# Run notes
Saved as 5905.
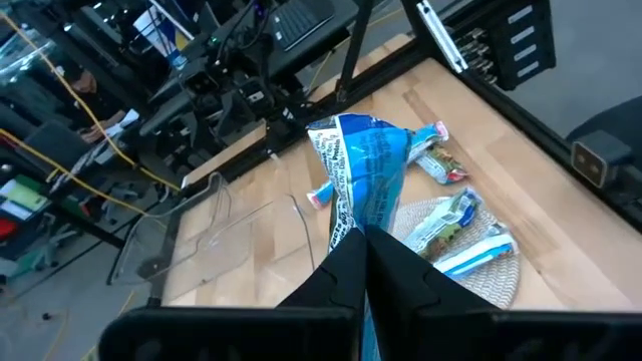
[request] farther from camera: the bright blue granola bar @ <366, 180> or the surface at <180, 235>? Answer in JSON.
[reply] {"result": "surface at <180, 235>"}
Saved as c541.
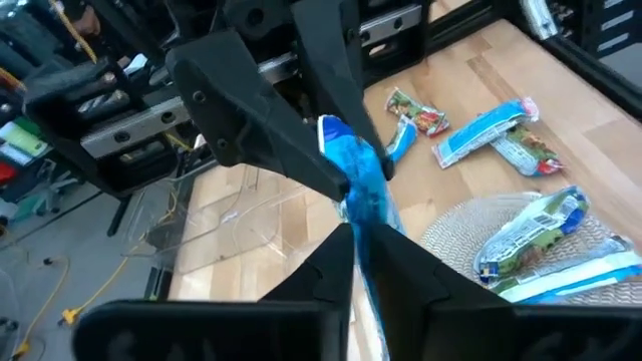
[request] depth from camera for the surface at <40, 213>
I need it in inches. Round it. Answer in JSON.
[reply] {"result_in": 170}
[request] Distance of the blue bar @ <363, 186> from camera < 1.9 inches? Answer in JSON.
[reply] {"result": false}
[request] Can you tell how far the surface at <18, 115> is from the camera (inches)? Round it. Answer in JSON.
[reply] {"result_in": 89}
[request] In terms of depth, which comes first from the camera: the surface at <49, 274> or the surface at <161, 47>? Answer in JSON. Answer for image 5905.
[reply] {"result": "surface at <161, 47>"}
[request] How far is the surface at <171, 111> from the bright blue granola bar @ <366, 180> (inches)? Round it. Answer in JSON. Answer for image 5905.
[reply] {"result_in": 44}
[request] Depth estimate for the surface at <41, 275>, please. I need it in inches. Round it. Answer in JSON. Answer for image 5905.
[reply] {"result_in": 163}
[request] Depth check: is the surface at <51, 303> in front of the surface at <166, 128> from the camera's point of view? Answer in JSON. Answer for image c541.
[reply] {"result": false}
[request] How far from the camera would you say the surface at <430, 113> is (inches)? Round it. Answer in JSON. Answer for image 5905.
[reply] {"result_in": 23}
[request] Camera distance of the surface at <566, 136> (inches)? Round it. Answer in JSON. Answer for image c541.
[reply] {"result_in": 15}
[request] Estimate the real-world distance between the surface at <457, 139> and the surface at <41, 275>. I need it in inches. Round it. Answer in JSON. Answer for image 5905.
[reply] {"result_in": 215}
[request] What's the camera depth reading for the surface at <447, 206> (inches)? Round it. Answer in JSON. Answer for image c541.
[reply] {"result_in": 16}
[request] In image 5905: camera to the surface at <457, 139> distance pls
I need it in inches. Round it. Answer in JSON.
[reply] {"result_in": 20}
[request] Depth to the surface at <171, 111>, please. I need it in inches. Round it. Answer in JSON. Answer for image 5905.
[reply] {"result_in": 42}
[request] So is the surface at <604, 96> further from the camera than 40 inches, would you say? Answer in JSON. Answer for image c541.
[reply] {"result": false}
